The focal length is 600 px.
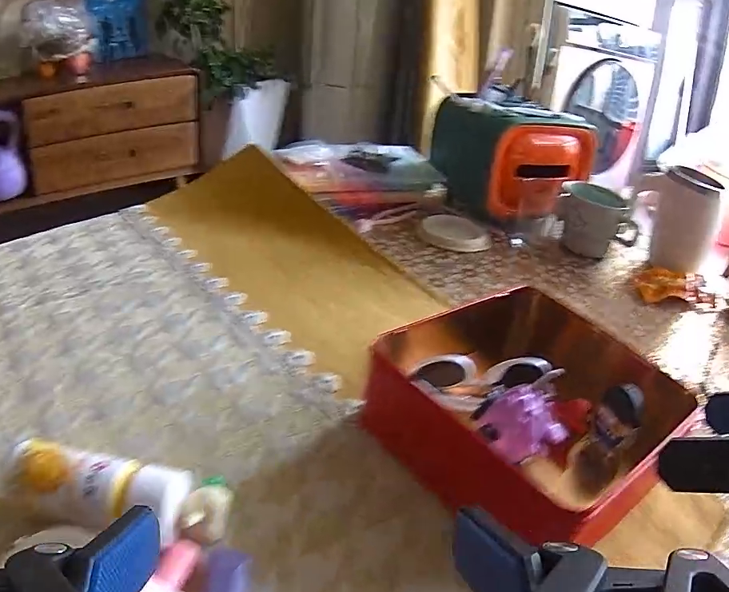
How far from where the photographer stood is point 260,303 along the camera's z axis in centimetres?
53.6

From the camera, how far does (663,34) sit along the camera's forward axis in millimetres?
2164

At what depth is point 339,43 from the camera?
178.0cm

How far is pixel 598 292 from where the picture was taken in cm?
63.8

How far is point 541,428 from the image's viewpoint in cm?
36.4

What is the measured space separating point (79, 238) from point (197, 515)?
43.4cm

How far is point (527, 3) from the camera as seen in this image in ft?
5.414

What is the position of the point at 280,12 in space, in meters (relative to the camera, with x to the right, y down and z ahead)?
(-0.252, -0.944, 1.810)

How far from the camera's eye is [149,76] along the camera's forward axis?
5.091ft

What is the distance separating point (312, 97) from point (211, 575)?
1812 mm

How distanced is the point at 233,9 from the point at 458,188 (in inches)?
53.39

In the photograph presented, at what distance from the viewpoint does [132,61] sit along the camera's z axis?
1690 mm

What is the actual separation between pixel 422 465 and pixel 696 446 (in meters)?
0.208

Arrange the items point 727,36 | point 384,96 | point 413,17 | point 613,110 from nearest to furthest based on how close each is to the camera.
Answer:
point 413,17 < point 384,96 < point 613,110 < point 727,36

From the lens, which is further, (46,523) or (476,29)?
(476,29)

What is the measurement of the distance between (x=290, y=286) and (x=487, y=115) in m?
0.325

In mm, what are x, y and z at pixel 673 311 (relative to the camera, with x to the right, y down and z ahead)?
(356, 8, 625)

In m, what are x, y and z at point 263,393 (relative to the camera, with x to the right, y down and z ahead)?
(-0.074, 0.071, 0.429)

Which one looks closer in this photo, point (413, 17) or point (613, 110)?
point (413, 17)

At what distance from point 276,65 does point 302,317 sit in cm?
156.6

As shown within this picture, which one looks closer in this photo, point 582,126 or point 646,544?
point 646,544

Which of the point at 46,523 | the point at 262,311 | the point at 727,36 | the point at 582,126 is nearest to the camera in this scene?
the point at 46,523

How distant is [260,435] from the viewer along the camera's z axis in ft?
1.287
